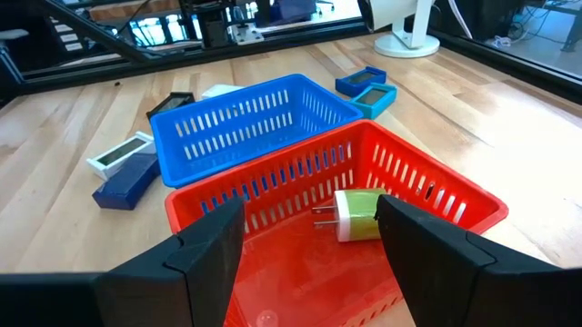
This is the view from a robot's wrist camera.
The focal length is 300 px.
The depth of the red basket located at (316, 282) is 0.19 m.
The gripper's vertical error to the red basket, expressed in its own frame, is 0.08 m down.
